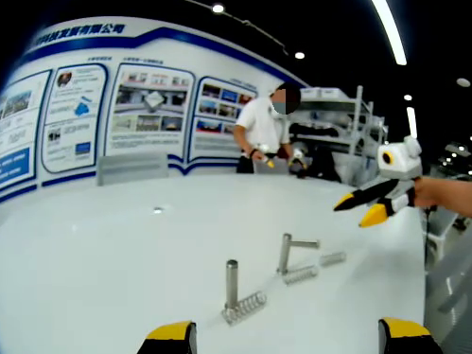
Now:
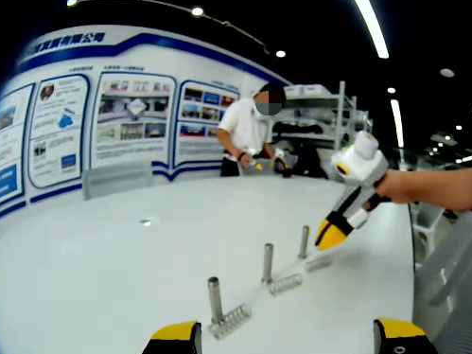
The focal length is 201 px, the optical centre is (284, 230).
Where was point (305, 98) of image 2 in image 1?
[322, 101]
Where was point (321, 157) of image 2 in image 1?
[335, 161]
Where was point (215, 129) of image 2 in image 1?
[231, 126]
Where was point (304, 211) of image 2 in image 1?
[317, 211]
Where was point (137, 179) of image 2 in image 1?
[152, 170]
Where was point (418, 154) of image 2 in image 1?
[431, 164]
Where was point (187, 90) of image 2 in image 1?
[206, 86]
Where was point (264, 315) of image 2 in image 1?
[278, 304]
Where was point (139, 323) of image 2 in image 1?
[148, 304]
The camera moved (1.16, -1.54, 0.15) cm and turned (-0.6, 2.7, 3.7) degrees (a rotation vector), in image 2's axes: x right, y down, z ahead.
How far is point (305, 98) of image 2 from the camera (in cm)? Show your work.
In image 1: (322, 101)
Lens distortion: too large to triangulate
Depth by eye: about 212.0 cm
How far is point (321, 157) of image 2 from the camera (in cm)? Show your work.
In image 1: (335, 161)
Lens distortion: small
Without the rotation = (335, 161) rotated by (0.6, -2.7, -3.7) degrees = (321, 157)
Parallax in x = 321 - 321 = 0 px, too small to triangulate
Depth by eye: about 213.5 cm
